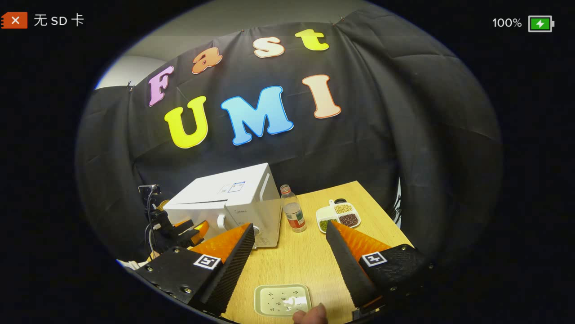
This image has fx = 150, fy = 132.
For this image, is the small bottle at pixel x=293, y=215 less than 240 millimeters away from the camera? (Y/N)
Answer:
N
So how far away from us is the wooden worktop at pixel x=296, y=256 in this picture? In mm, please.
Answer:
about 369 millimeters
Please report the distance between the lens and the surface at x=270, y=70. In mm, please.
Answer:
about 563 millimeters
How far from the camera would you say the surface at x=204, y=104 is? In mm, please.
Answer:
about 593 millimeters
